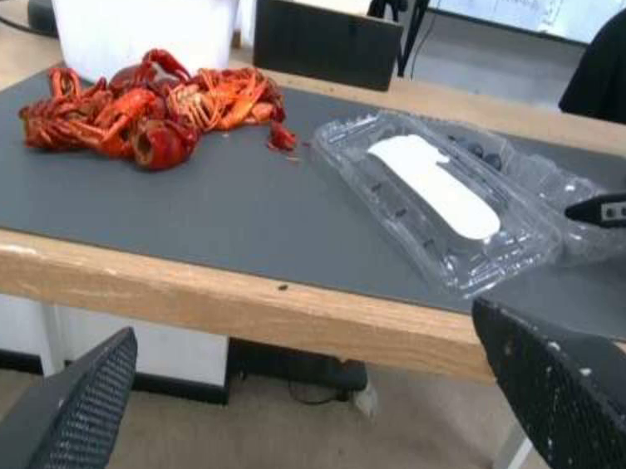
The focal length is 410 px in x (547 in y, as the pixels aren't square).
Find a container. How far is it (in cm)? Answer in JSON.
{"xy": [109, 26], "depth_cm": 39.3}
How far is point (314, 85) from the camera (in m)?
0.621
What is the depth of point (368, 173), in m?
0.332
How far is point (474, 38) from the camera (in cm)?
263.1
